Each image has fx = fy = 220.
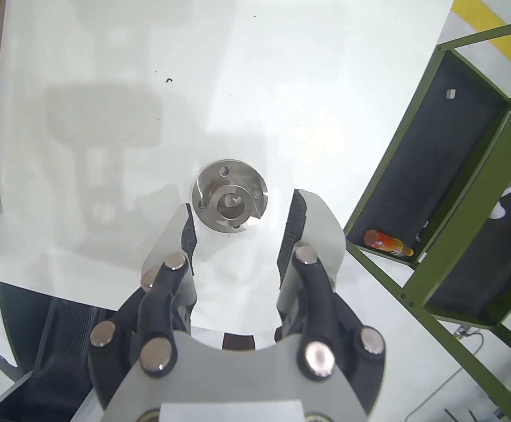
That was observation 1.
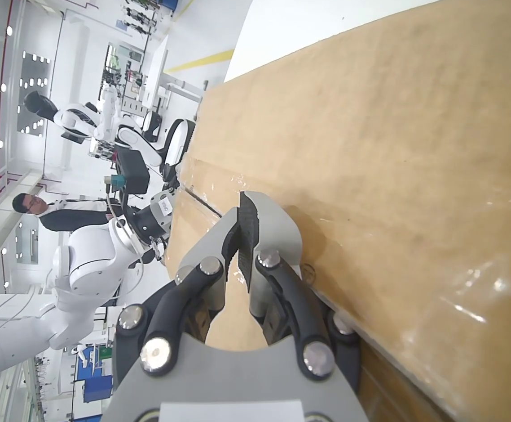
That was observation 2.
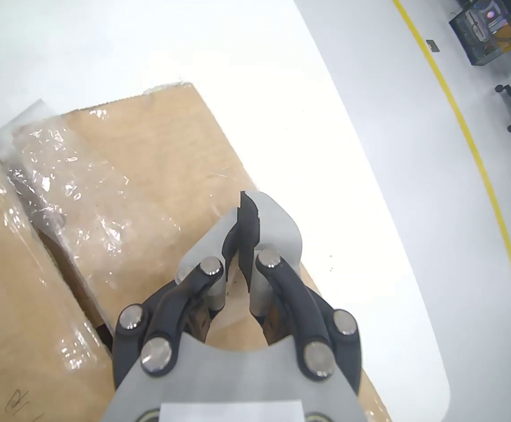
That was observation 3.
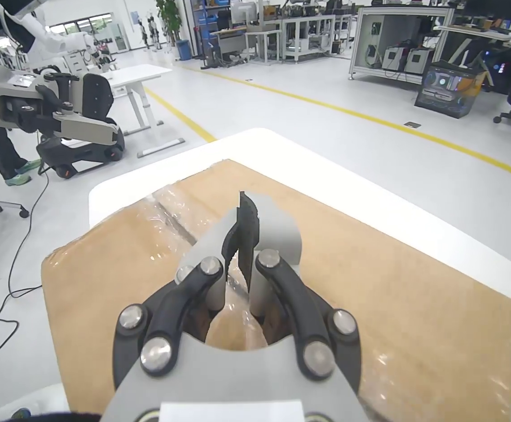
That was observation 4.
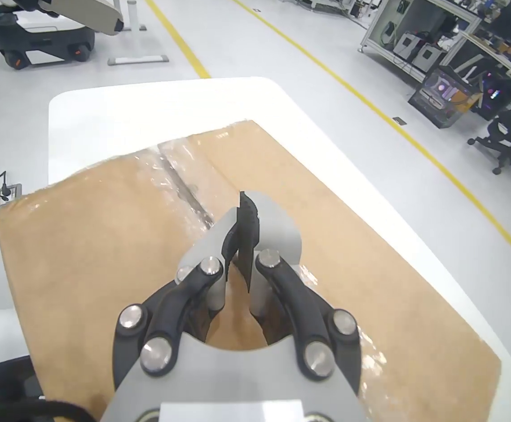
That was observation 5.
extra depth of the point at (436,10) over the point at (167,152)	85.6 in
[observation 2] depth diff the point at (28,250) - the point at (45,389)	43.0 in
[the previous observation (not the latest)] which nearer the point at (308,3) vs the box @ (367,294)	the box @ (367,294)
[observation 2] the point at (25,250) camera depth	189.4 in
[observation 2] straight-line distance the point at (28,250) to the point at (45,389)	127.8 in
